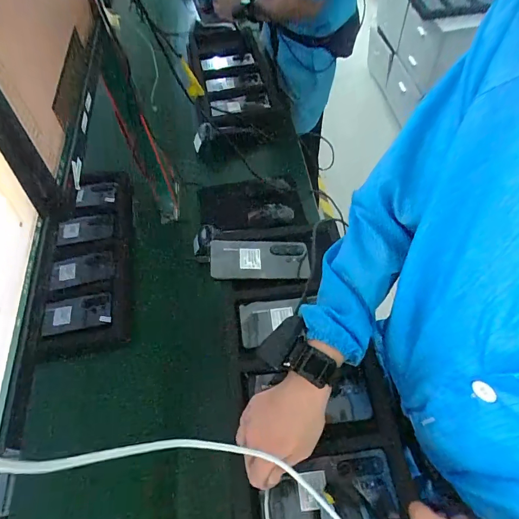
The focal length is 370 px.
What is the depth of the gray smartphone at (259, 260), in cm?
63.3
